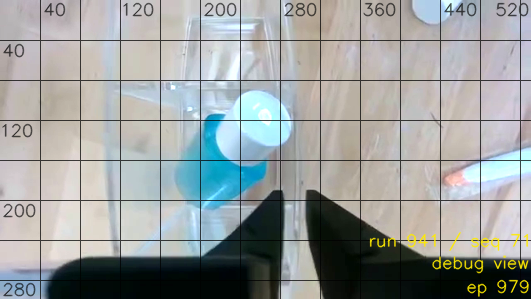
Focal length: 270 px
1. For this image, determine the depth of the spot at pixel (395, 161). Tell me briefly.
7.0 inches, roughly.
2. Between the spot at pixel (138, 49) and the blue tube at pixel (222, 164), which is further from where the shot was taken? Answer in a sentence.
It would be the spot at pixel (138, 49).
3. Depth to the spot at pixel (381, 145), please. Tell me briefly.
Looks like 6.9 inches.
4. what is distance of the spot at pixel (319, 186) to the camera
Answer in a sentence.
I'd say 7.0 inches.
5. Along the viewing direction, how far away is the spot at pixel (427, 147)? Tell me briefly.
Approximately 6.9 inches.
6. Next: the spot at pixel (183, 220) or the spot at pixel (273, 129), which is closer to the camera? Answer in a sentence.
The spot at pixel (273, 129) is nearer.
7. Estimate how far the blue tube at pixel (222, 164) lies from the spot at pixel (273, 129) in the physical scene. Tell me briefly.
Around 1.0 inches, point to point.
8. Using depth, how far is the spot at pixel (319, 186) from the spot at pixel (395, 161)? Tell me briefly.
Roughly 2.1 inches in a straight line.
